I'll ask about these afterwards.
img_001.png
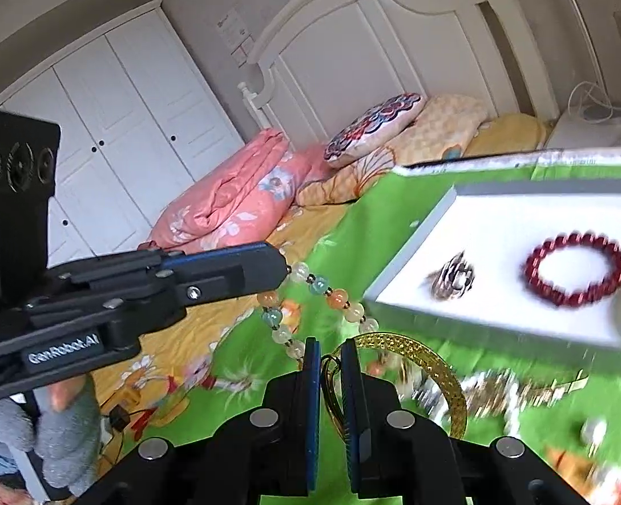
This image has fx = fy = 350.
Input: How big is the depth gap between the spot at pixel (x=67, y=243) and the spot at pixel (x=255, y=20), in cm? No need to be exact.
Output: ~34 cm
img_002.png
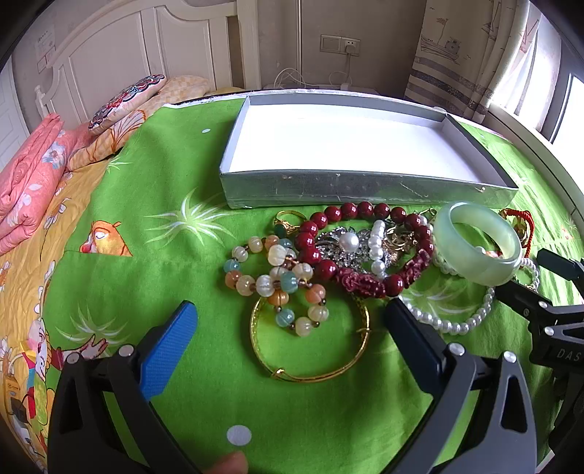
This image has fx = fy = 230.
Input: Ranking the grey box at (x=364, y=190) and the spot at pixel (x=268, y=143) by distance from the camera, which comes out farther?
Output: the spot at pixel (x=268, y=143)
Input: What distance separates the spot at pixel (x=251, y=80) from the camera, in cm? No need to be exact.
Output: ~78 cm
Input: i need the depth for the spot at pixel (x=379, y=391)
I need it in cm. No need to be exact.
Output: ~9 cm
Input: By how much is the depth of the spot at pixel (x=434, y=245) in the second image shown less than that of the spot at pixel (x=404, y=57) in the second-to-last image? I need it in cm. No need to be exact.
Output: 91 cm
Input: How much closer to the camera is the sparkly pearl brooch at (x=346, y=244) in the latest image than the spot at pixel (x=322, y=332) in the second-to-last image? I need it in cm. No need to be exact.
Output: 19 cm
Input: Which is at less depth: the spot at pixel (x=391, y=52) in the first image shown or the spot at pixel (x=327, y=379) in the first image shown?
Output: the spot at pixel (x=327, y=379) in the first image shown
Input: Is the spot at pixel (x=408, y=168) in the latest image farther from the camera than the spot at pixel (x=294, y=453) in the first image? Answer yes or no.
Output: yes
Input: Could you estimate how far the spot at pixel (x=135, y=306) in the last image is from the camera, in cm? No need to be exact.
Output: ~11 cm
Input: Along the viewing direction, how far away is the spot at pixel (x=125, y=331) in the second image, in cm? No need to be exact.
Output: ~10 cm
